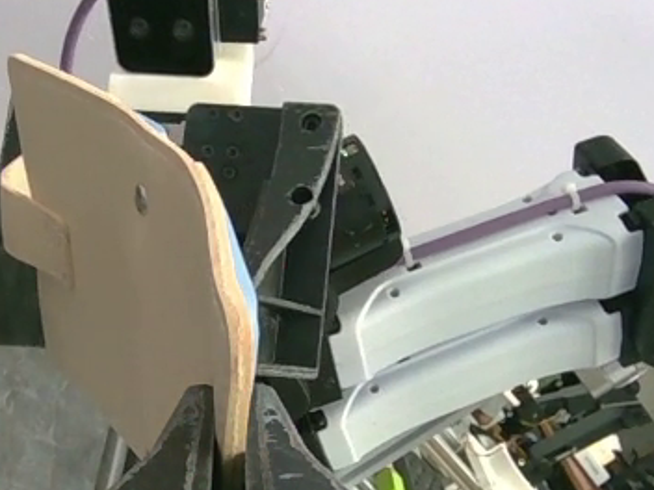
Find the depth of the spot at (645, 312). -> The camera sees the spot at (645, 312) at a depth of 47.5 centimetres.
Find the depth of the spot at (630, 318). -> The camera sees the spot at (630, 318) at a depth of 48.8 centimetres.
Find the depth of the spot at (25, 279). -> The camera sees the spot at (25, 279) at a depth of 23.1 centimetres.
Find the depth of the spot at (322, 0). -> The camera sees the spot at (322, 0) at a depth of 70.6 centimetres.
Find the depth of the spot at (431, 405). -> The camera sees the spot at (431, 405) at a depth of 49.9 centimetres.
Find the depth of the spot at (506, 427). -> The camera sees the spot at (506, 427) at a depth of 143.6 centimetres.
